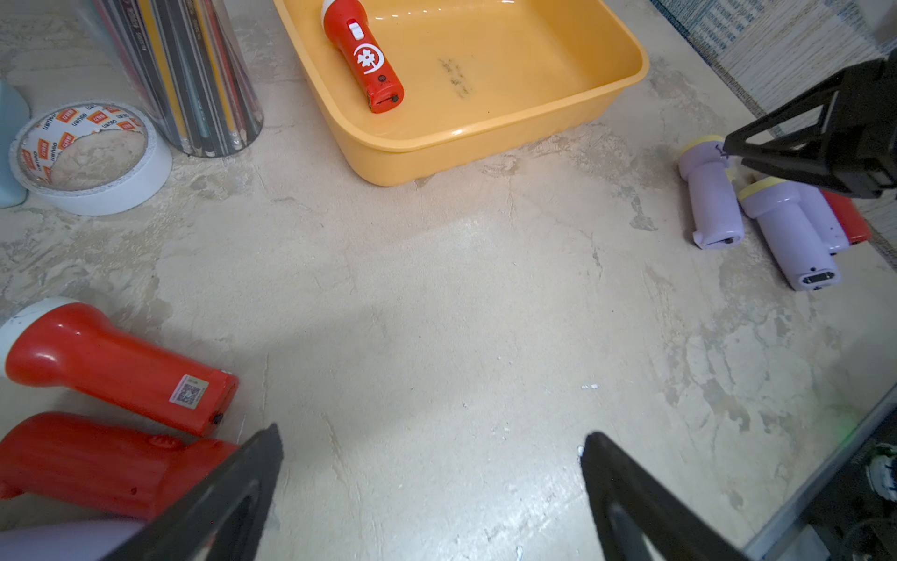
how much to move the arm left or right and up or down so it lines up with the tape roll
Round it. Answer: left by 29 centimetres, up by 8 centimetres
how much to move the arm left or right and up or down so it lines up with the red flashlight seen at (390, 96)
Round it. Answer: left by 5 centimetres, up by 9 centimetres
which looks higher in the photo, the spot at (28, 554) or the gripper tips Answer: the gripper tips
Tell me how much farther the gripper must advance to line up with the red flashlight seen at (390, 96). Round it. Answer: 29 centimetres
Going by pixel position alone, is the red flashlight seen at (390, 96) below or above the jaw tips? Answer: above
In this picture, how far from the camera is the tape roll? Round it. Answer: 26 centimetres
